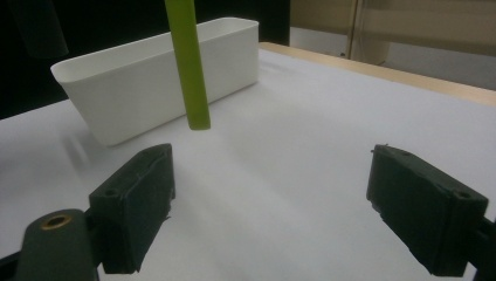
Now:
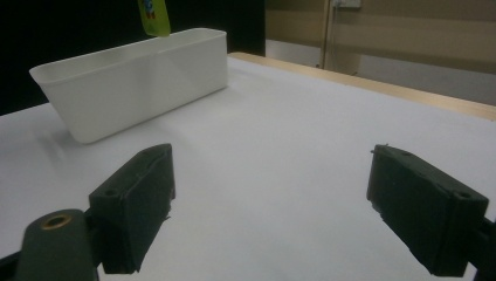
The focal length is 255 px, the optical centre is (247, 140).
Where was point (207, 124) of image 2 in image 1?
[237, 126]
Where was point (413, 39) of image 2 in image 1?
[454, 24]
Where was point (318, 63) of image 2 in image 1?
[344, 52]
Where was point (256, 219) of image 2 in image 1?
[302, 247]
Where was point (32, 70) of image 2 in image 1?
[53, 67]
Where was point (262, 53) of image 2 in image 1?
[286, 42]
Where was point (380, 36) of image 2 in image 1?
[415, 22]
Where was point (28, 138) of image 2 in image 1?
[52, 138]
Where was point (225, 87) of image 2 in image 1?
[255, 82]
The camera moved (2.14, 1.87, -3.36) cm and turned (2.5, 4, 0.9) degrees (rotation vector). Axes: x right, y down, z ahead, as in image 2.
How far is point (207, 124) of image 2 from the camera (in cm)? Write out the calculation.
Same point in image 1: (237, 126)
Lens distortion: small
With the camera's turn undone = (237, 126) rotated by (-2.5, -4, -0.9) degrees = (219, 137)
Parallax in y = 137 − 124 = 13 px
Pixels from centre = 137 − 140 = -3 px
Depth = (focal length × move down − pixels from centre × move ahead) / parallax = (255 × 1.87 − (-3) × (-3.36)) / 13 = (476.85 − 10.08) / 13 = 466.77 / 13 = 35.9 cm
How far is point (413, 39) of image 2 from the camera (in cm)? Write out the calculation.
Same point in image 1: (454, 24)
Lens distortion: small
With the camera's turn undone = (454, 24) rotated by (-2.5, -4, -0.9) degrees = (421, 40)
Parallax in x = 421 − 413 = 8 px, too small to triangulate
Depth by eye ≈ 142.3 cm
